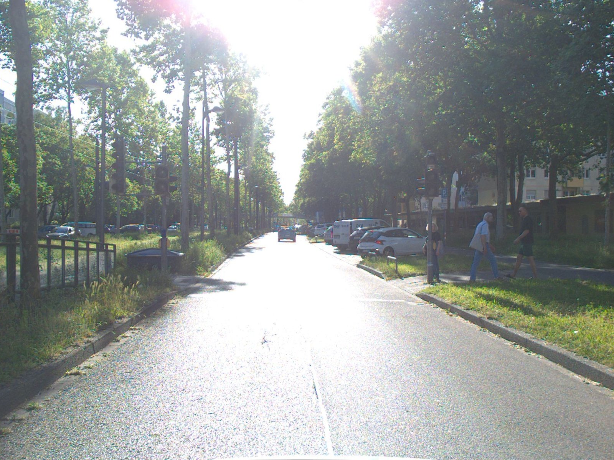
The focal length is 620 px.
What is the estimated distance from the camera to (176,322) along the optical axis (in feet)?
31.6

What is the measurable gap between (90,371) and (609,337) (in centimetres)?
604

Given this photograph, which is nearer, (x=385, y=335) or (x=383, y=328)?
(x=385, y=335)

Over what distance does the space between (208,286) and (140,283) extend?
2.23 m

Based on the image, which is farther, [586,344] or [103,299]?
[103,299]

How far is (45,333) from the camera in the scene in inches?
277

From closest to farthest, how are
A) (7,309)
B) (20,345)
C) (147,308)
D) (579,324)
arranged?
(20,345) → (7,309) → (579,324) → (147,308)

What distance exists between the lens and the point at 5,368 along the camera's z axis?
5.56 m

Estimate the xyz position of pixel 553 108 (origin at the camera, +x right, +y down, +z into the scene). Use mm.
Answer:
(11255, -5303, 28425)

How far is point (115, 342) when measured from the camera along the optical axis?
26.2 ft

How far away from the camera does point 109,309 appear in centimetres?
917

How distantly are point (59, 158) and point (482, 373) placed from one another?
75.3 metres

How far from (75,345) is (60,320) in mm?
738

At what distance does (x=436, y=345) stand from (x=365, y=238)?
20850 mm

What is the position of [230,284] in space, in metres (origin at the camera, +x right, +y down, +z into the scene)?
(-2.00, 1.36, 16.21)

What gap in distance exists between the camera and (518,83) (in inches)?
1114

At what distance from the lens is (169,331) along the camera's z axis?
346 inches

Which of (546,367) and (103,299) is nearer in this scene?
(546,367)

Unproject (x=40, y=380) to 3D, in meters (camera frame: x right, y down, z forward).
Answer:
(-2.44, 1.31, 5.64)

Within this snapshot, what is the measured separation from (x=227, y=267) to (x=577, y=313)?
47.2 ft

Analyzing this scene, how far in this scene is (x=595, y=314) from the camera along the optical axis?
931 centimetres

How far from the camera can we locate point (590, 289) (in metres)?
12.3

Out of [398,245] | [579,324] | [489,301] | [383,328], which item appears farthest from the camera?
[398,245]
